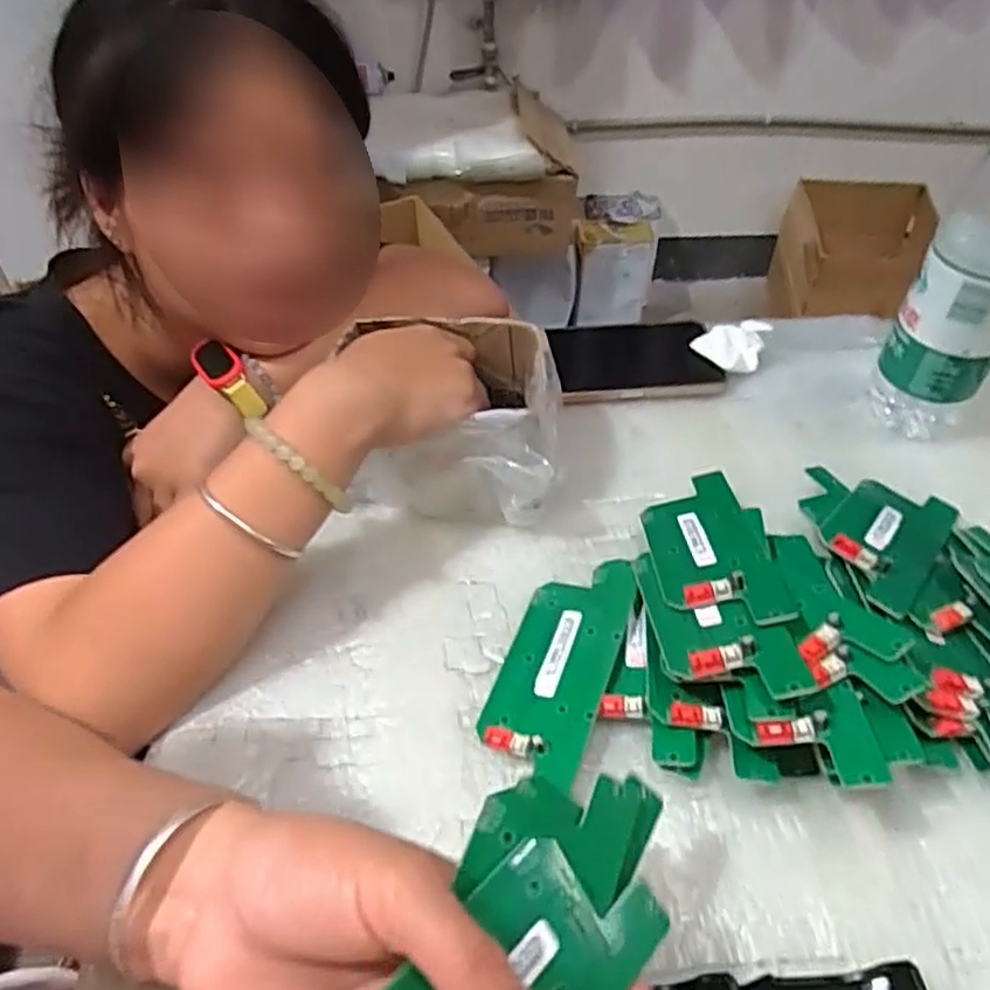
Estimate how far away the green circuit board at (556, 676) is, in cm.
38.3
